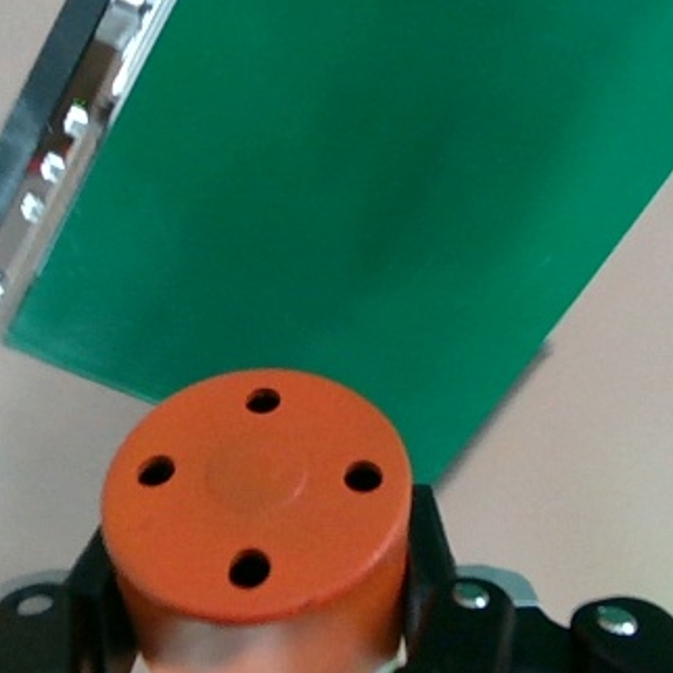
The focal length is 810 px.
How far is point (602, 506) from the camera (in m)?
0.390
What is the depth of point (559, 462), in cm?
37.5
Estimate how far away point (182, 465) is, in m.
0.124
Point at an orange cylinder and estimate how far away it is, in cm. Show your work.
Position in the image: (260, 494)
Edge pixels: (107, 542), (406, 542)
Span in the image = 406 − 107 = 299 px
Real span ≈ 4.2 cm
Distance from the camera = focal length × real span ÷ span in the image = 810 × 4.2 ÷ 299 = 11.4 cm
